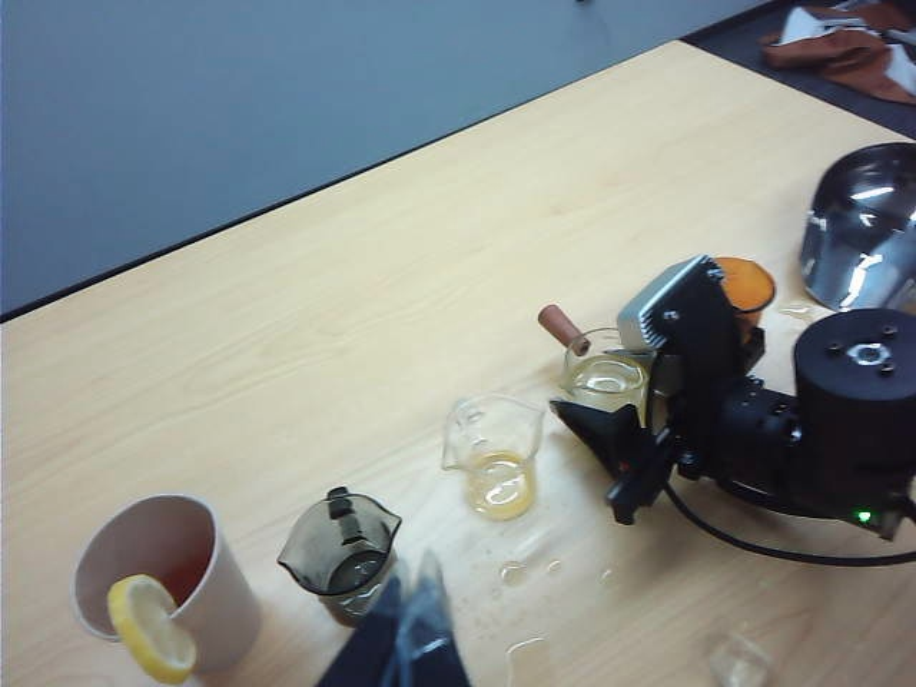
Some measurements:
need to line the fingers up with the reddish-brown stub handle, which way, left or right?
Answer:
right
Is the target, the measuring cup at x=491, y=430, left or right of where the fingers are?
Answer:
right
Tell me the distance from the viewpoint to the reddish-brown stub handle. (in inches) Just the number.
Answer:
19.0
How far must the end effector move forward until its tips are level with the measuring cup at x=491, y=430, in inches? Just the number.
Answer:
12.6
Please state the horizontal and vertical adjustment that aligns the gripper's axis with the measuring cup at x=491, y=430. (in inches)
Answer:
0.9 to the right / 8.0 down
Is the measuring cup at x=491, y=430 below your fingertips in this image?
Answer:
no
